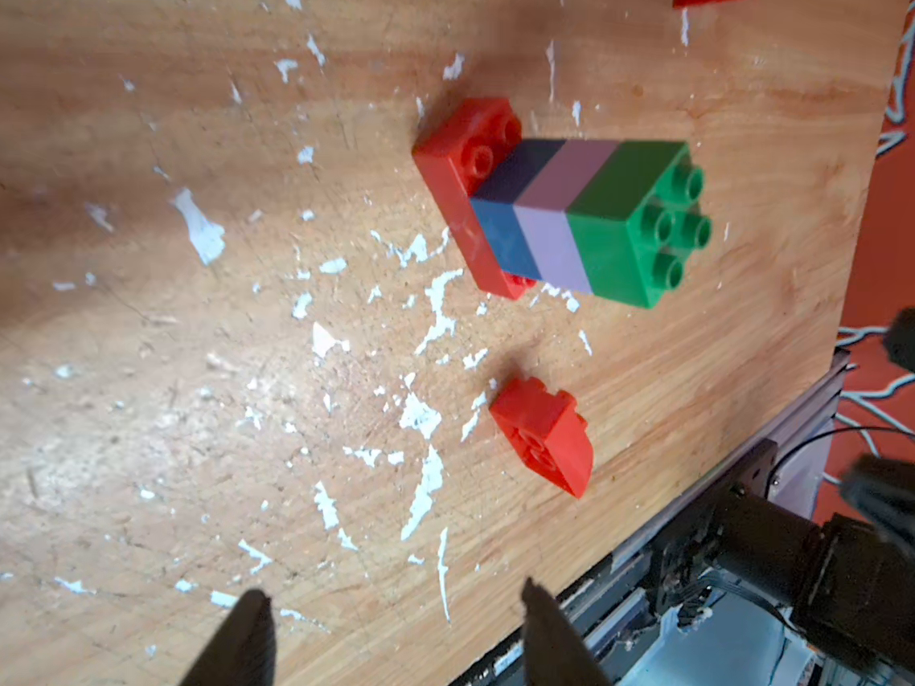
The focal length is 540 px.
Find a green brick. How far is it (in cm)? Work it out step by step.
Pixel: (641, 225)
Endpoints: (592, 180), (687, 256)
Size in pixels = sqrt((687 - 592)^2 + (256 - 180)^2) = 122 px
Real size: about 3.4 cm
Depth = focal length * real size / size in pixels = 540 * 3.4 / 122 = 15.0 cm
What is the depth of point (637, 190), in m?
0.14
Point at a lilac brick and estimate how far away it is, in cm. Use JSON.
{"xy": [571, 168], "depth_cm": 16.3}
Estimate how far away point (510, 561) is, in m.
0.28
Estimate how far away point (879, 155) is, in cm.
56.2
